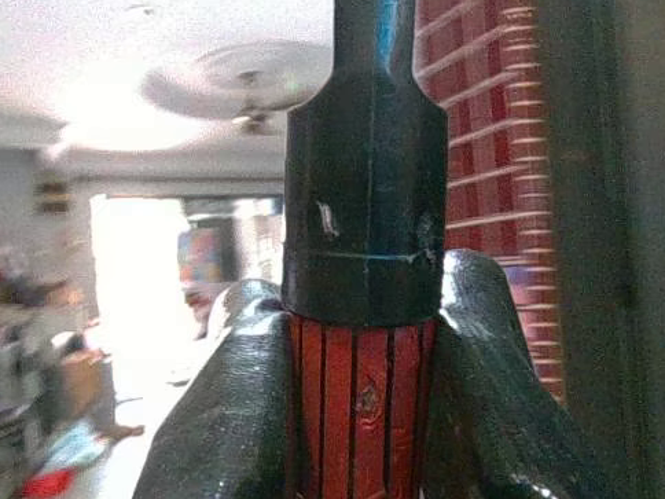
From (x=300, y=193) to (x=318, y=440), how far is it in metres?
0.034

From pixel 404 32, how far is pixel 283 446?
5.1 cm

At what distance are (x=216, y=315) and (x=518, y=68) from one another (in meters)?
0.701

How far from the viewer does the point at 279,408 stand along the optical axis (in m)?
0.064

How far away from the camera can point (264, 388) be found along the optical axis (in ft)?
0.215

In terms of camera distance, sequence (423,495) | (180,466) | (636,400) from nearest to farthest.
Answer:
(180,466), (423,495), (636,400)

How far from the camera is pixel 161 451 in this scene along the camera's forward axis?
0.059 metres

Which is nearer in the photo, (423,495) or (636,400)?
(423,495)

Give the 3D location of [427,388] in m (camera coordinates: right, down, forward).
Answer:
(0.013, 0.019, 0.075)

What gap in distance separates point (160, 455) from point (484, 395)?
0.036 metres

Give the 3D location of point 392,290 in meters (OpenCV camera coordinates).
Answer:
(0.007, 0.005, 0.071)

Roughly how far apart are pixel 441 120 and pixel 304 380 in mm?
39

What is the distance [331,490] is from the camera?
7.8 cm

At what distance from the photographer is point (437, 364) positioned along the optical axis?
7.4 centimetres

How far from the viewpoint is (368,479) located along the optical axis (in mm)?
76

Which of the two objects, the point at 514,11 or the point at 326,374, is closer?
the point at 326,374

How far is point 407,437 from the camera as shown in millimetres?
76

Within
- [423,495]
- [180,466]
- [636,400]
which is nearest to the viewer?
[180,466]

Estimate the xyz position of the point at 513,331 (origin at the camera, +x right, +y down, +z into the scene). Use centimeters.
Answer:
(2.4, 1.1, 7.4)

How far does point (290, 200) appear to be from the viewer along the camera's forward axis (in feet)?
0.247

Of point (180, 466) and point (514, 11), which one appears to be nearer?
point (180, 466)

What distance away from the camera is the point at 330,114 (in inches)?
2.71
